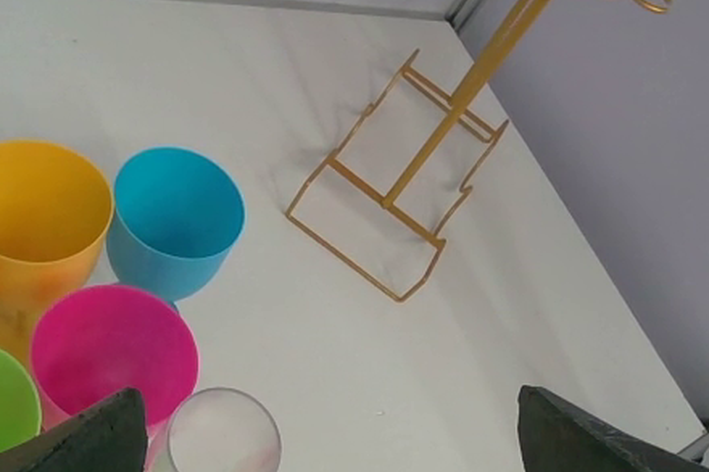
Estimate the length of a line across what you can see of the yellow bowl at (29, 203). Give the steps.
Real span ≈ 9.7 cm
Edge pixels: (30, 140), (30, 310)
Span in the image = 310 − 140 = 170 px
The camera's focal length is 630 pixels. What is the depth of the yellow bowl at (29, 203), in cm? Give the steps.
Depth = focal length × real span ÷ span in the image = 630 × 9.7 ÷ 170 = 35.9 cm
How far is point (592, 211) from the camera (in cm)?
91.8
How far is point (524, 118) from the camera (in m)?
0.968
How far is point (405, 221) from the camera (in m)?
0.650
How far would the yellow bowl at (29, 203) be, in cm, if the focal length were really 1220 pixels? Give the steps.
Depth = focal length × real span ÷ span in the image = 1220 × 9.7 ÷ 170 = 69.6 cm
